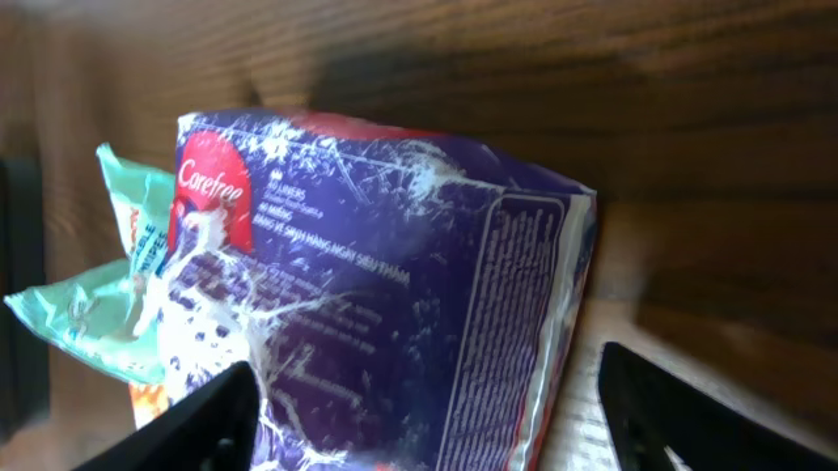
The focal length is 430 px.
<question>Along the gripper's pointing direction, would the mint-green packet at pixel <80, 312> lie beyond a 17 cm advance? Return a boolean.</question>
<answer>false</answer>
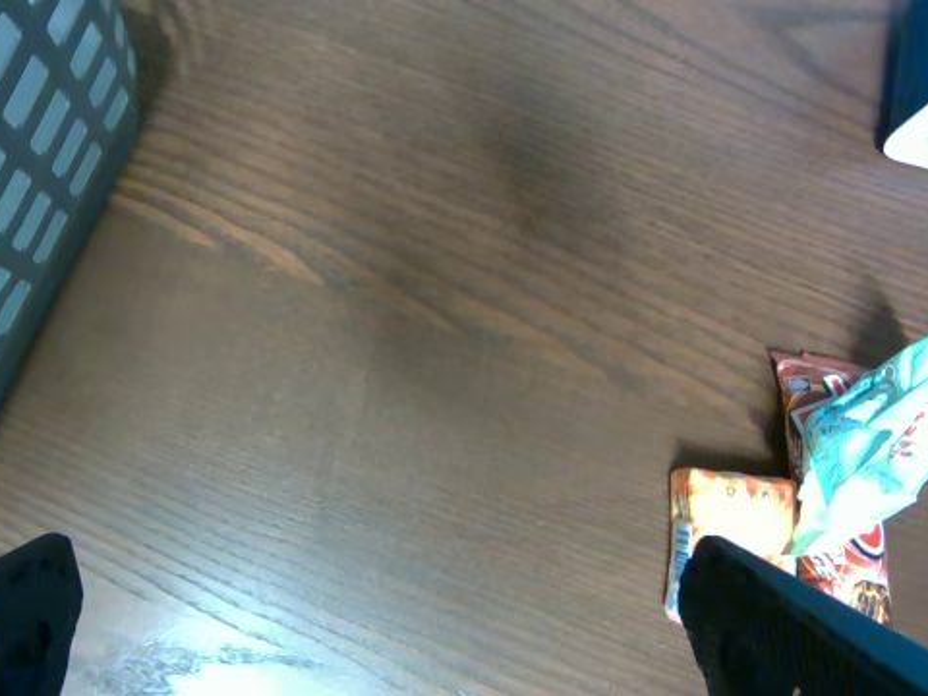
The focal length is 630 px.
<question>Along the gripper's pointing direction, would the pale green packet at pixel <884, 428> lie beyond a 20 cm advance? Return a boolean.</question>
<answer>false</answer>
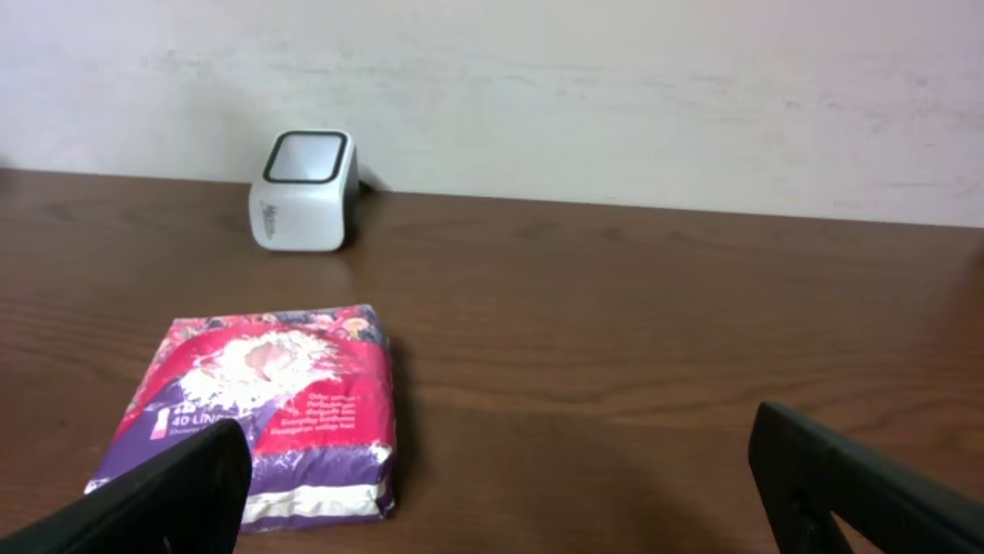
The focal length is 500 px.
<question>Along the gripper's pointing direction, would the red-and-purple packet at pixel <282, 370> lie beyond a 10 cm advance? Return a boolean.</question>
<answer>true</answer>
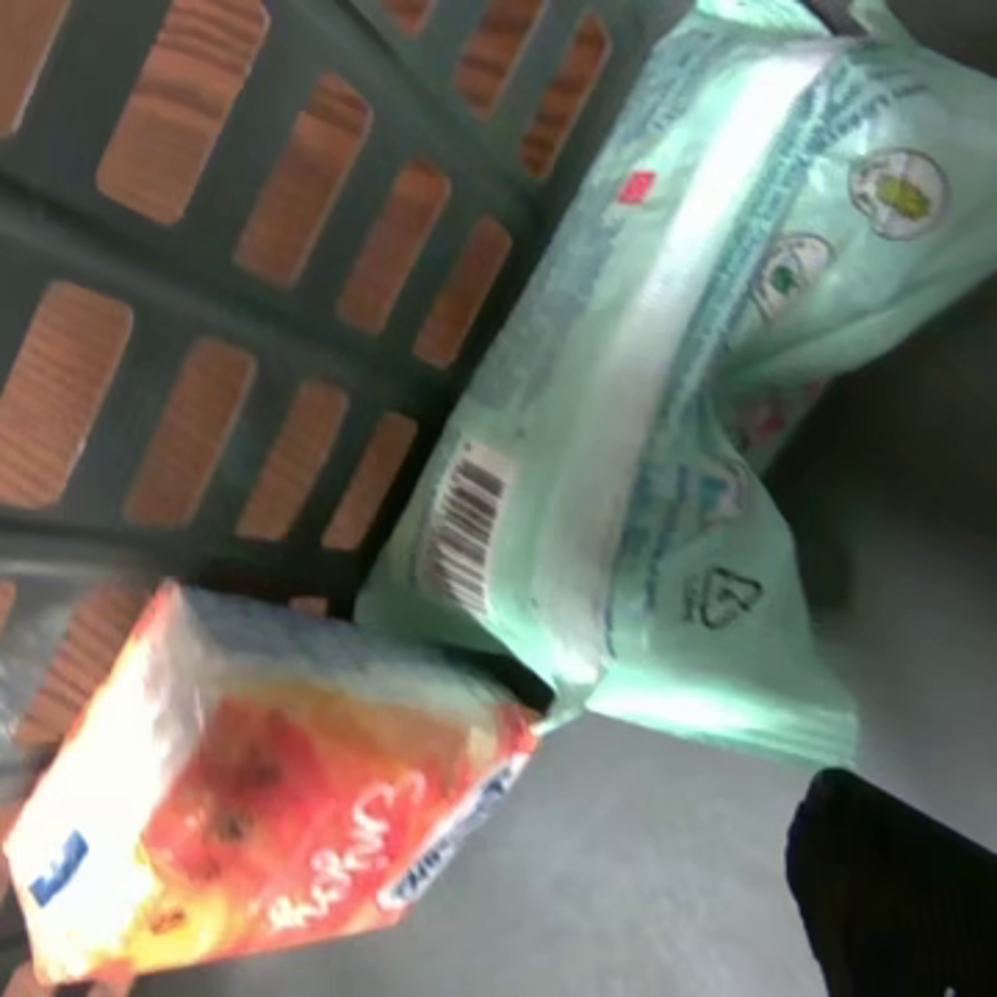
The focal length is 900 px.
<question>Along the gripper's pointing direction, would the pale green packet at pixel <829, 175> lie beyond a 12 cm advance? Return a boolean.</question>
<answer>false</answer>
